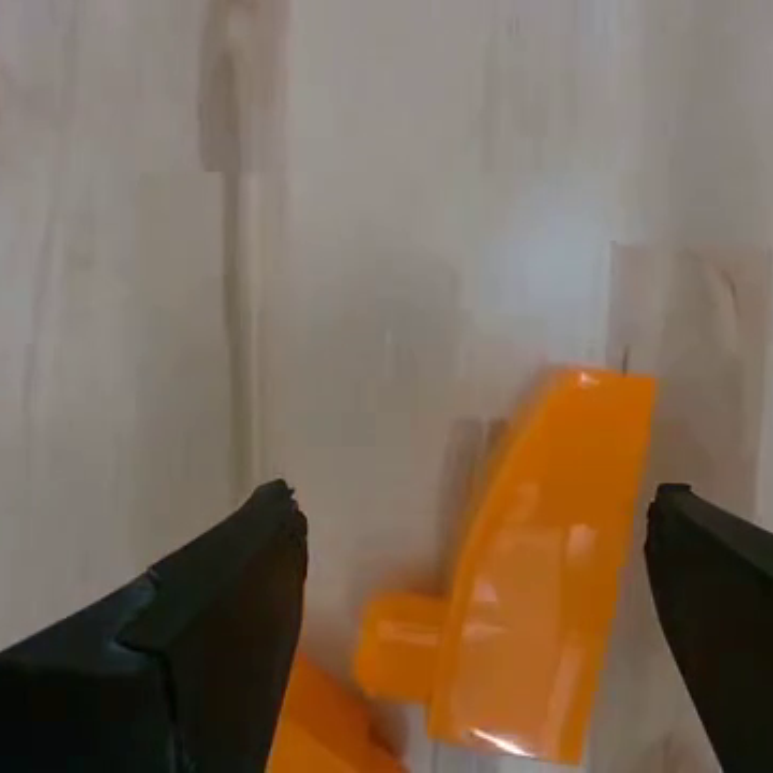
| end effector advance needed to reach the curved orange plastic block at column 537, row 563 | 4.0 cm |
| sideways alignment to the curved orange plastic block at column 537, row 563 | right 1.8 cm |
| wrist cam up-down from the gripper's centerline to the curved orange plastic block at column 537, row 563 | down 3.6 cm |
